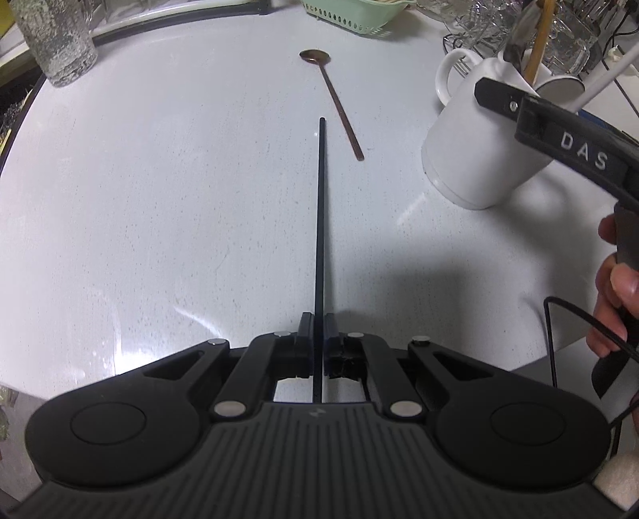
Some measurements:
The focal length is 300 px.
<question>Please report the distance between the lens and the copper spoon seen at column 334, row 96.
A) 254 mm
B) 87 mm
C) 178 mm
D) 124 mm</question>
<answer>A) 254 mm</answer>
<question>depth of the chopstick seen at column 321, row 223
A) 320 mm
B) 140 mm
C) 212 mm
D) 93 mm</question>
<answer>C) 212 mm</answer>
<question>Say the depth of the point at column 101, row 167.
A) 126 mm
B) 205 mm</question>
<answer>B) 205 mm</answer>
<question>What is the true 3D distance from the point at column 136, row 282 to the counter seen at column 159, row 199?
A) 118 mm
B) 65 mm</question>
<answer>B) 65 mm</answer>
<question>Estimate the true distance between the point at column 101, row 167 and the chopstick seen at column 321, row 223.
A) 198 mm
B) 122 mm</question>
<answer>A) 198 mm</answer>
